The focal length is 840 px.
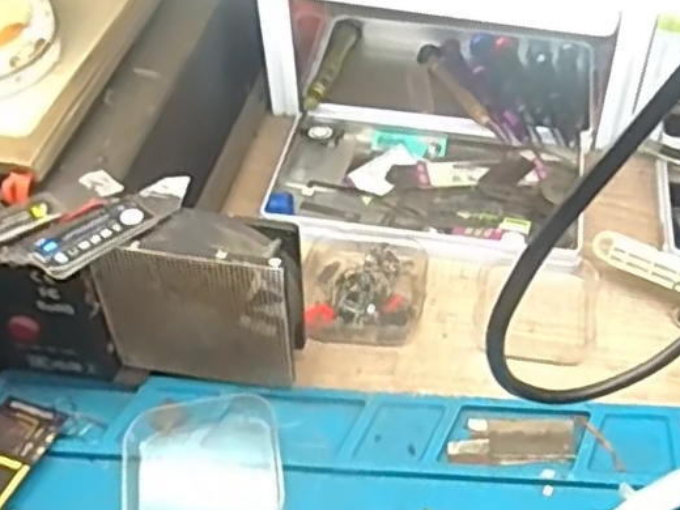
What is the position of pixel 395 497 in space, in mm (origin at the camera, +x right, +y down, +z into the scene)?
(24, 104, 358)

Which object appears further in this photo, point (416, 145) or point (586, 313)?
point (416, 145)

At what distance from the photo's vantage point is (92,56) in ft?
1.346

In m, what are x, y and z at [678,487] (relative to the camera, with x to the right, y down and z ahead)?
(0.142, 0.098, 0.336)

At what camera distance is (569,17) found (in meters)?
0.453

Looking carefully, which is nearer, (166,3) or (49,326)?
(49,326)

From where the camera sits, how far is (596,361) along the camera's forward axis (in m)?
0.407

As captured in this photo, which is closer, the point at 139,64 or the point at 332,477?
the point at 332,477

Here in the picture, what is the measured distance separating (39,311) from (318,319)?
128mm

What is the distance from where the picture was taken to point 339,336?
1.380ft

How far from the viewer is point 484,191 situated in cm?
48.1

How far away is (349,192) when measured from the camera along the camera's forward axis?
490mm

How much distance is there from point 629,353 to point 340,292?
0.150m

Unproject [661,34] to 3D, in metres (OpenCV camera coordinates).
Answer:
(0.174, -0.120, 0.438)

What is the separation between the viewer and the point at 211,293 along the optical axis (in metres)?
0.354

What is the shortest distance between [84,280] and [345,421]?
126 millimetres

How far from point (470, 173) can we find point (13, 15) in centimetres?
24.7

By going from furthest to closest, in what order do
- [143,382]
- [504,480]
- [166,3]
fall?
1. [166,3]
2. [143,382]
3. [504,480]

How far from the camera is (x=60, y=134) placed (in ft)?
1.233

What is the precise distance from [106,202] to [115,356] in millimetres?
77

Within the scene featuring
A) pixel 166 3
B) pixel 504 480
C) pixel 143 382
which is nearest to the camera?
pixel 504 480

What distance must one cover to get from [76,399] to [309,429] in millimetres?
107

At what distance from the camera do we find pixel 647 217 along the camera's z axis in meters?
0.464
